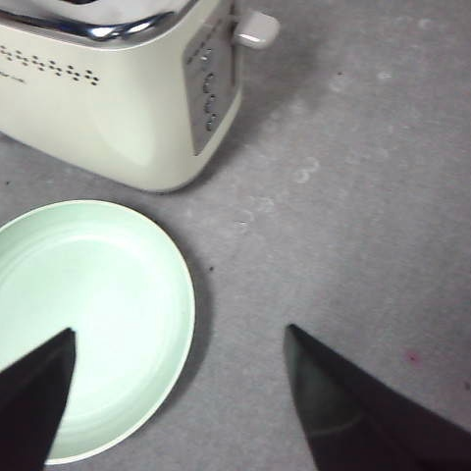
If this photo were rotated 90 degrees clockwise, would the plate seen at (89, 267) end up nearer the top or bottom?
top

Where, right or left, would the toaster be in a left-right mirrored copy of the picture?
right

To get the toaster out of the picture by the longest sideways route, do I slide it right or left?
right

